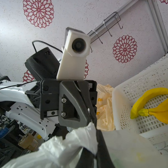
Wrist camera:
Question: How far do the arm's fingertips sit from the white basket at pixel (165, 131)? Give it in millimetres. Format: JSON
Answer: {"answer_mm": 209}

